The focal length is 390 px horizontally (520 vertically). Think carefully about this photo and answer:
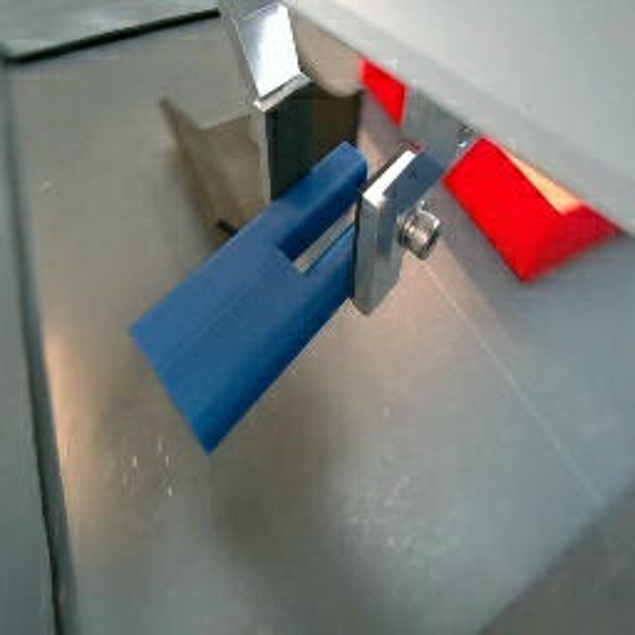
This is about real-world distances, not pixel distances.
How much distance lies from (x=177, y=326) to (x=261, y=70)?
69 millimetres

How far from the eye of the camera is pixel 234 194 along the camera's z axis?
0.29 m

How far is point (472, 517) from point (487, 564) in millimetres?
17

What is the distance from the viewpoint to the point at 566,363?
0.785 feet

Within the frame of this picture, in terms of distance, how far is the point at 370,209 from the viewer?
113 millimetres

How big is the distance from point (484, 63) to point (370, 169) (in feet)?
0.87

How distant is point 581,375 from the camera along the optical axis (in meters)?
0.23

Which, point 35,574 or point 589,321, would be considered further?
point 589,321

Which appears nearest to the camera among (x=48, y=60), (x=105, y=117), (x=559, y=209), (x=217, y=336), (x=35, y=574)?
(x=217, y=336)

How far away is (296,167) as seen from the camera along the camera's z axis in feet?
0.50

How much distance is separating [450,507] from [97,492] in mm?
180

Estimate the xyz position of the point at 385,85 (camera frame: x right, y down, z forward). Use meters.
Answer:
(0.069, -0.160, 0.354)

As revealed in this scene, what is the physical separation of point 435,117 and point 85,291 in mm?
238

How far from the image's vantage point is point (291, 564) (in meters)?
0.18

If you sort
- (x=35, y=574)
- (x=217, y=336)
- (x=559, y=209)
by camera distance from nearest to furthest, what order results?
(x=217, y=336)
(x=35, y=574)
(x=559, y=209)

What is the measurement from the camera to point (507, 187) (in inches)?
10.25

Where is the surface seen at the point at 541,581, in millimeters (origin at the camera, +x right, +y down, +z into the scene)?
(105, 90, 174)

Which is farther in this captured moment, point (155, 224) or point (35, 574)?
point (155, 224)

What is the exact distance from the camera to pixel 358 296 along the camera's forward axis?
139 millimetres

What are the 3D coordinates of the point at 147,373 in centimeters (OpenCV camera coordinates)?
(-9.6, 2.5, 22.8)

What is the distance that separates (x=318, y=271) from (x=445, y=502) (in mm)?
124

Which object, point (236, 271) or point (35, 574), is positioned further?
point (35, 574)

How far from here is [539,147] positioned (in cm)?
6.4
